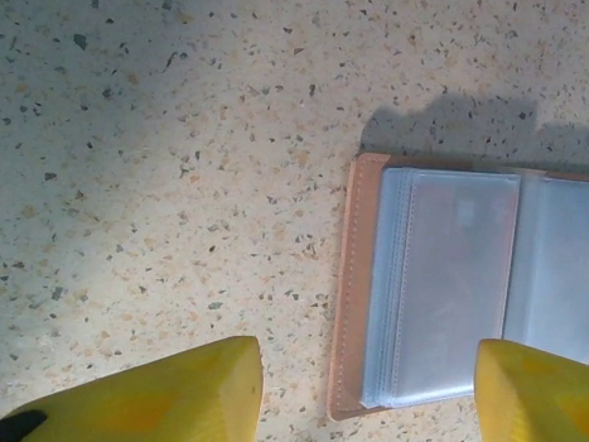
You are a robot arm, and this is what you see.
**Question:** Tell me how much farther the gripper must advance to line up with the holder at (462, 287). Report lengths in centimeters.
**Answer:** 9.5 cm

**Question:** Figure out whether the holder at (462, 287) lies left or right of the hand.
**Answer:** right

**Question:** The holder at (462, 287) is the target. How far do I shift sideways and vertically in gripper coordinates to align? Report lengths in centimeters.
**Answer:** right: 3.9 cm, down: 5.8 cm

